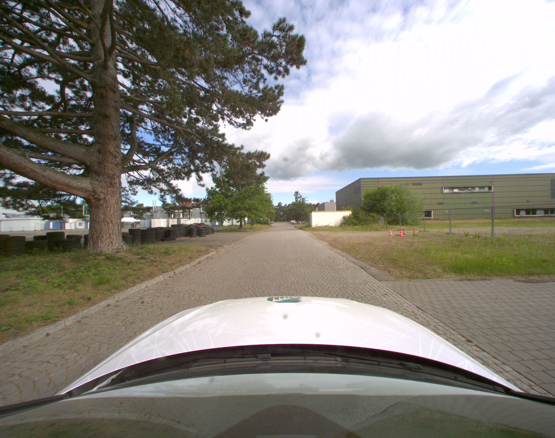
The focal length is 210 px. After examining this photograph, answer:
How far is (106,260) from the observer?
6703 mm

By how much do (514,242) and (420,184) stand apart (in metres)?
41.6

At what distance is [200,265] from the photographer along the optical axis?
24.6 ft

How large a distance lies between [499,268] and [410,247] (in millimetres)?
4823

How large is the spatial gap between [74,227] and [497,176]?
120380mm

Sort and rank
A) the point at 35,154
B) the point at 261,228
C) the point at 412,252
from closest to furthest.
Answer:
1. the point at 35,154
2. the point at 412,252
3. the point at 261,228

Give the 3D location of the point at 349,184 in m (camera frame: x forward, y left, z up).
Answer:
(54.43, -17.78, 8.61)

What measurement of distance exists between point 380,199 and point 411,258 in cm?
2652

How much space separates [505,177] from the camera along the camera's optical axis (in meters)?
45.6

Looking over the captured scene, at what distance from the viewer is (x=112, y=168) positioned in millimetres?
7510

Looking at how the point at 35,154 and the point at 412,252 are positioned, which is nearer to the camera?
the point at 35,154

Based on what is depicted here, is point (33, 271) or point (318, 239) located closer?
point (33, 271)

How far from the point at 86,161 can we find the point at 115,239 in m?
2.82

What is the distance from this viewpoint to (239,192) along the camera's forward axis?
3105 centimetres

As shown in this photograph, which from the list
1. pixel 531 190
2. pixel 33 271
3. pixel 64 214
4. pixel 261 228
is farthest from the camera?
pixel 531 190

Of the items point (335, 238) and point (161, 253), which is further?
point (335, 238)

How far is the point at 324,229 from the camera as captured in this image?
28.0 metres

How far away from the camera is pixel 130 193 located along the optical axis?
11.2m

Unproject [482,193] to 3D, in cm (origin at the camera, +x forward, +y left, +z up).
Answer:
(4568, -4420, 532)

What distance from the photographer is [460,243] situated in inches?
407

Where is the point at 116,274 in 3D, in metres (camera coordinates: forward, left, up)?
(5.30, 4.21, -1.43)

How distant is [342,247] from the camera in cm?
1115

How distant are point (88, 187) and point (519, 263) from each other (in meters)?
13.4
